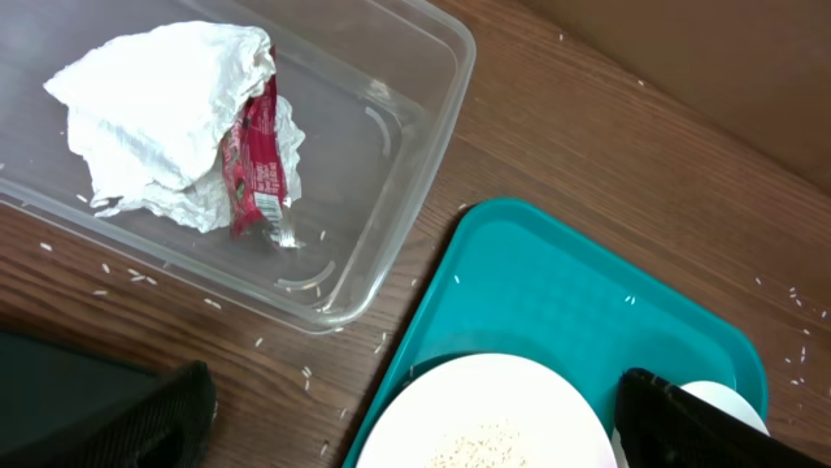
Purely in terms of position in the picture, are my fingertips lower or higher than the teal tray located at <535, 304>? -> lower
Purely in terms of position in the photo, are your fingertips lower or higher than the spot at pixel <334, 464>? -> higher
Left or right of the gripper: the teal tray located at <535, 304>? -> right
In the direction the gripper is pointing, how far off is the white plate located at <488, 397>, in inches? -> 5.5in
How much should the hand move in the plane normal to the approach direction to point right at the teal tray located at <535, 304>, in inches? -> 3.6in right, 4.7in down
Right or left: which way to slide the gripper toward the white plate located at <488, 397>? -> right
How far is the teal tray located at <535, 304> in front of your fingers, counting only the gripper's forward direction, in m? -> 0.199m
